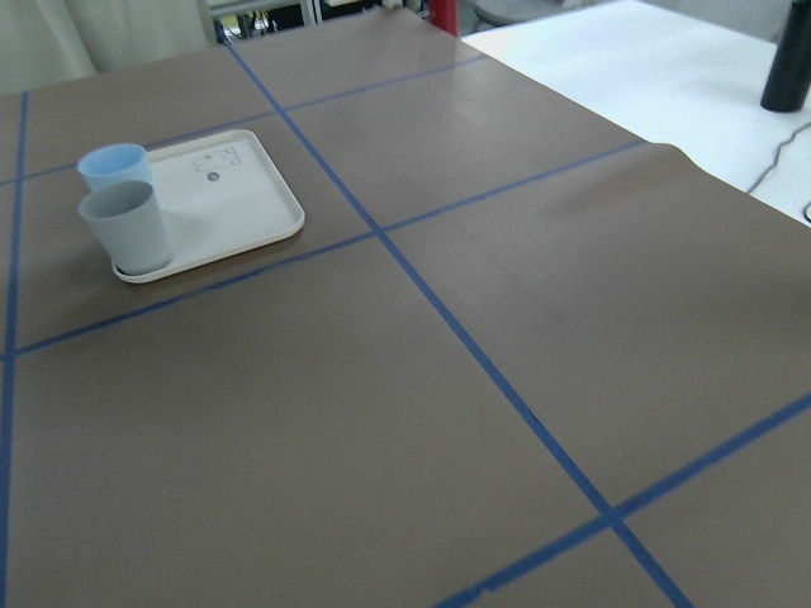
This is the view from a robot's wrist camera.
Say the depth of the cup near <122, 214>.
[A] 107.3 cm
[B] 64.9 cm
B

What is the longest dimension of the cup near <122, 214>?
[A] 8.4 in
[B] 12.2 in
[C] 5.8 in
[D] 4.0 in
D

